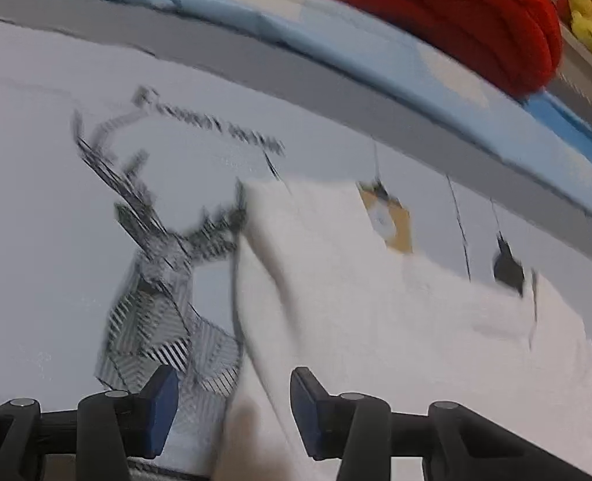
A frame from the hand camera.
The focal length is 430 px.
Seen from the camera, the spot at pixel 224,82 lies at a depth of 36.8 centimetres.
Weighing the spot at pixel 181,4 against the spot at pixel 444,422 for camera distance, the nearer is the spot at pixel 444,422.
Between the spot at pixel 206,399 and the spot at pixel 581,230, the one more in the foreground is the spot at pixel 206,399.
From where the picture was taken, the spot at pixel 142,264 is about 24.2 centimetres away.
The straight-line distance between the spot at pixel 364,356 and the spot at pixel 581,230 is 50.0 centimetres.
In camera coordinates, the spot at pixel 364,356 has a depth of 27.3 centimetres.
The vector from the spot at pixel 142,264 to the spot at pixel 224,82 has a length of 20.3 centimetres.
